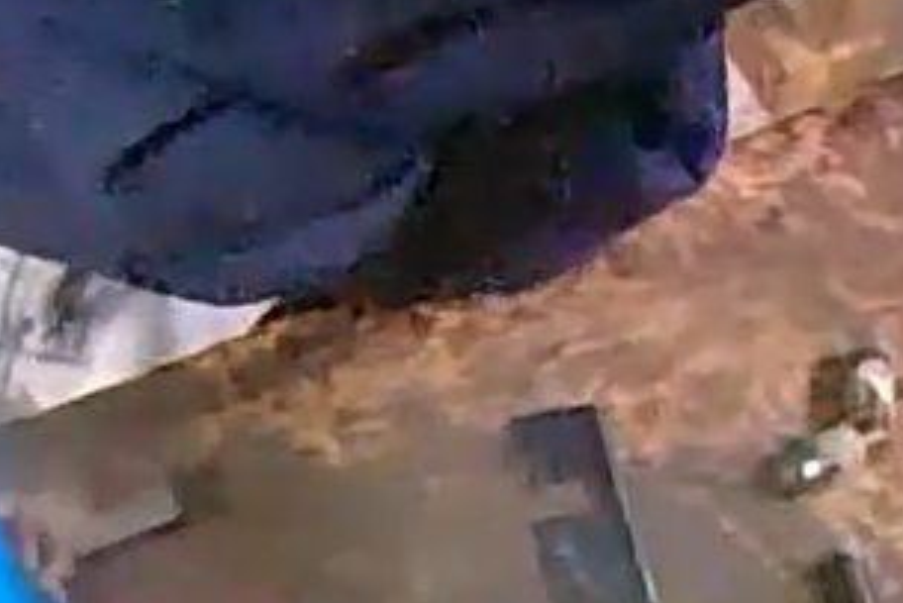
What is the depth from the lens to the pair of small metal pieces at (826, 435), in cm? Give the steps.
Opposite edges: (878, 345), (794, 498)
Real size across the view ≈ 4.5 cm
Apparent size = √((878 - 794)² + (498 - 345)²) = 175 px
Focal length ≈ 1840 px
Distance from the camera = focal length · real size / apparent size = 1840 · 4.5 / 175 = 47.3 cm
